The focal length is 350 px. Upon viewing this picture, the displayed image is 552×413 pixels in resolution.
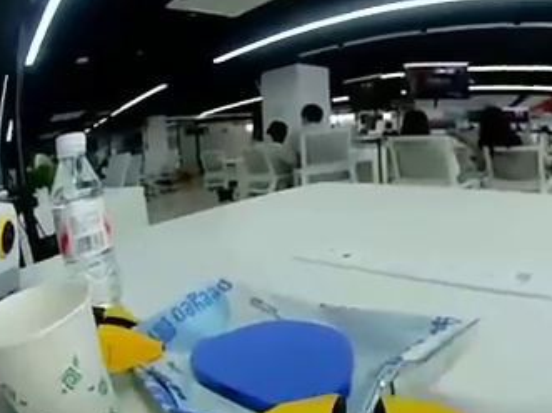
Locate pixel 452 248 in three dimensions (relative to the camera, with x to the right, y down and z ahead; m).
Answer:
(0.213, 0.050, 0.390)

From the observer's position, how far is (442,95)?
9.942ft

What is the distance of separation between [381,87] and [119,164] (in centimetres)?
274.9

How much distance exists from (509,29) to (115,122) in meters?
6.55

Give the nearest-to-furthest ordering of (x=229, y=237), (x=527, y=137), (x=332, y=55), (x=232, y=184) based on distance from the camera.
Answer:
(x=229, y=237)
(x=527, y=137)
(x=232, y=184)
(x=332, y=55)

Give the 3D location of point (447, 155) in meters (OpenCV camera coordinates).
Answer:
(1.121, -0.360, 2.143)

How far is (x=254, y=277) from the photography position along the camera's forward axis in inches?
15.21

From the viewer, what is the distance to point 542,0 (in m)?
3.07

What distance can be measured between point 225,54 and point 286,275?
17.533 feet

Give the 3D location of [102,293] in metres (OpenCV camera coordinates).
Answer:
(-0.184, 0.084, 0.330)

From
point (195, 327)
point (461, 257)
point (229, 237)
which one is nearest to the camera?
point (195, 327)

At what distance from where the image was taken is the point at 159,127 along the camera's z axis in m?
5.44

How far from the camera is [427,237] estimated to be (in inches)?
17.69

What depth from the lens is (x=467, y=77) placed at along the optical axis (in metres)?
2.89

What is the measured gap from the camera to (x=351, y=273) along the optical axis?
14.20 inches

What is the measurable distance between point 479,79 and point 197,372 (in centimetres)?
611.8

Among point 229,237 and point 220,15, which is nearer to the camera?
point 229,237

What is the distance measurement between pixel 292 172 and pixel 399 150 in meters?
1.45

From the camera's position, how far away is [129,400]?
0.629 ft

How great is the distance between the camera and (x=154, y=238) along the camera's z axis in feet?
2.08

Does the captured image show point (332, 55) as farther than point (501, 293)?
Yes

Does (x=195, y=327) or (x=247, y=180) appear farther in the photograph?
(x=247, y=180)

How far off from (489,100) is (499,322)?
5.93 metres
